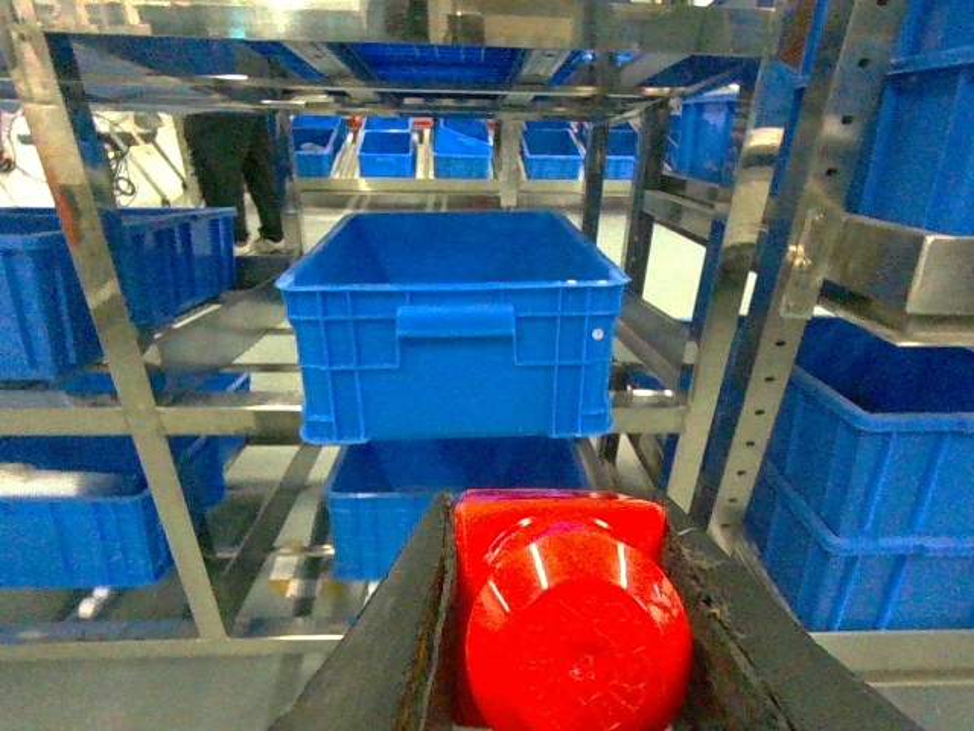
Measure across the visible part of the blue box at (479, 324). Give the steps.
Physical size ~ 29.8 cm
Opposite edges: (295, 330), (615, 321)
Apparent size = sqrt((615 - 295)**2 + (330 - 321)**2) = 320 px
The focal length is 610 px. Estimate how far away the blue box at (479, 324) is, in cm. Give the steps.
Depth = focal length * physical size / apparent size = 610 * 29.8 / 320 = 56.8 cm
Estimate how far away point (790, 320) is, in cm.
72.3
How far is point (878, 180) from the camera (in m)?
0.635
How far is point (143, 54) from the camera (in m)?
0.648
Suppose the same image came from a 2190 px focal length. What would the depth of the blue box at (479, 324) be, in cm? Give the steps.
Depth = focal length * physical size / apparent size = 2190 * 29.8 / 320 = 203.9 cm
